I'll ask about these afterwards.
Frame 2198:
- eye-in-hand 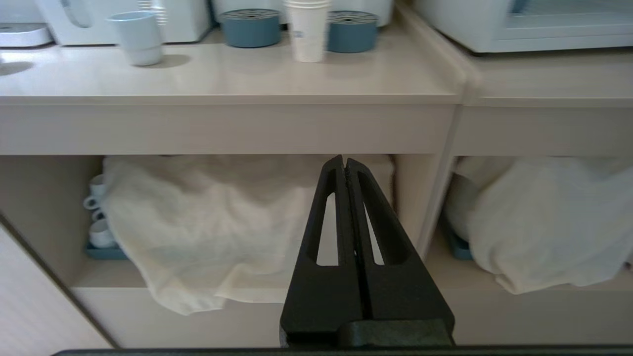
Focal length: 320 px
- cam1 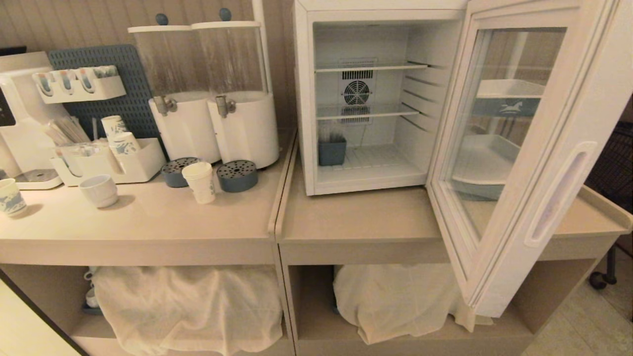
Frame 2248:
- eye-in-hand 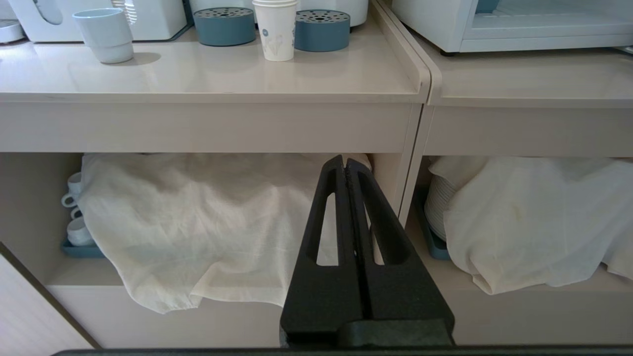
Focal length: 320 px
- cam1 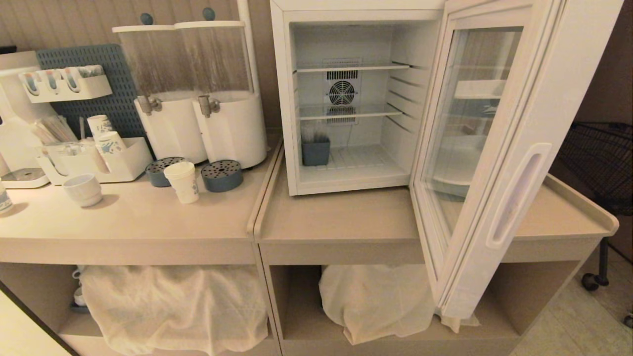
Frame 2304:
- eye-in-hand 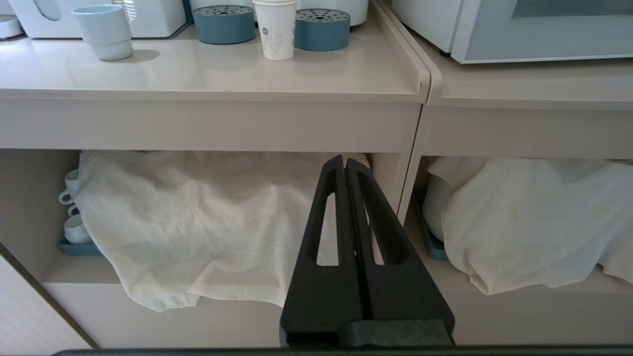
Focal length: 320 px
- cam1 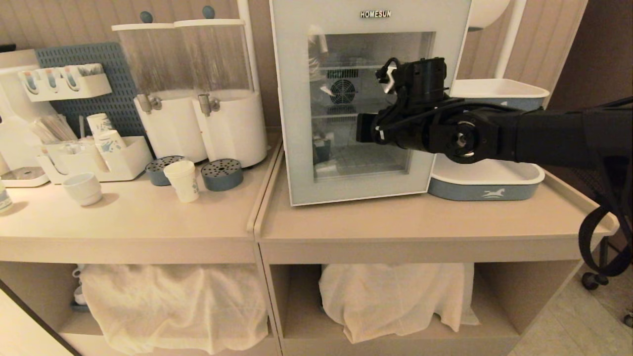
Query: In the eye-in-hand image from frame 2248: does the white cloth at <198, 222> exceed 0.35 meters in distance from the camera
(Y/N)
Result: Y.
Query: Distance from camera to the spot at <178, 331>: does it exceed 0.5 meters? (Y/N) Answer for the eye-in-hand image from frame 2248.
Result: Y.
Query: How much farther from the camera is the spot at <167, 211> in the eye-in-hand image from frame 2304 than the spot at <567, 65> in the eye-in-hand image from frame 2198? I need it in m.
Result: 0.205 meters.
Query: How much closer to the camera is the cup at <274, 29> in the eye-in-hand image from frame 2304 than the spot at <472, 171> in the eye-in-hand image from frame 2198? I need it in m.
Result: 0.224 meters.
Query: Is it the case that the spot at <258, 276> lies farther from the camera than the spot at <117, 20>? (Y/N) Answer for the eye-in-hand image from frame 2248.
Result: Y.
